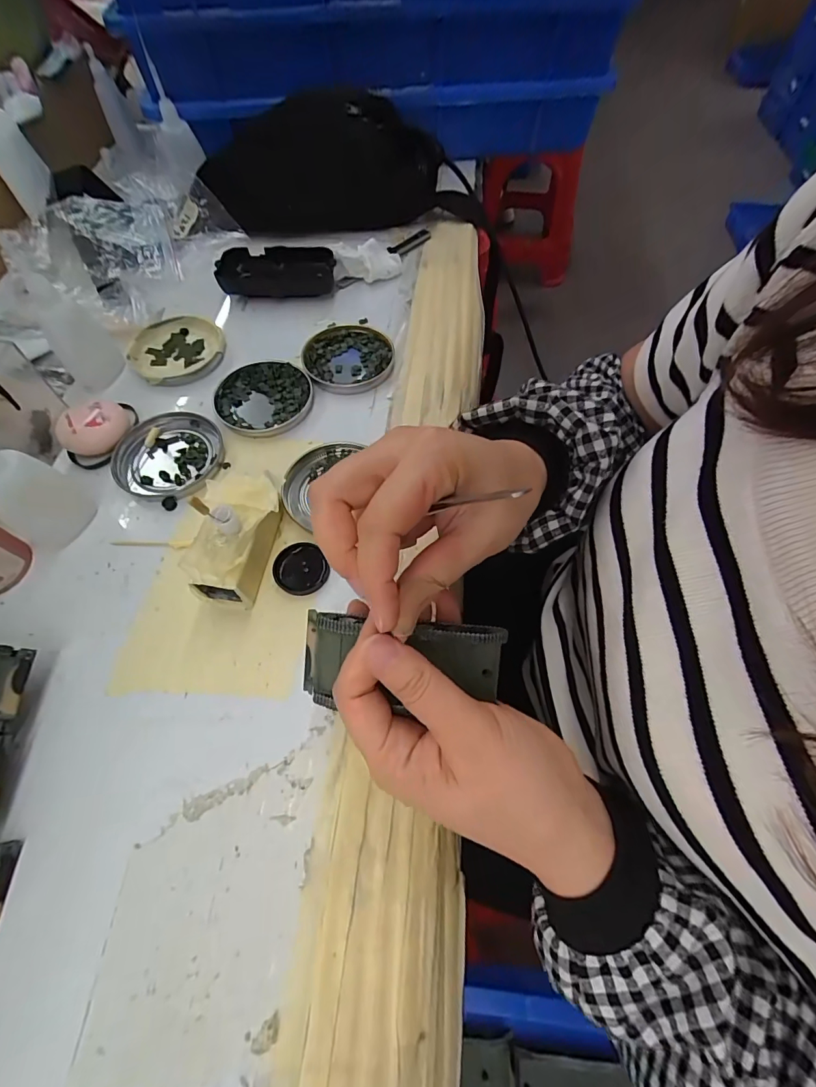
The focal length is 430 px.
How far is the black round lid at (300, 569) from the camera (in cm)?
28.7
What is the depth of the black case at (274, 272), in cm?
42.5
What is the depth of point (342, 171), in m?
0.40
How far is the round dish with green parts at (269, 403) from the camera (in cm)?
35.8
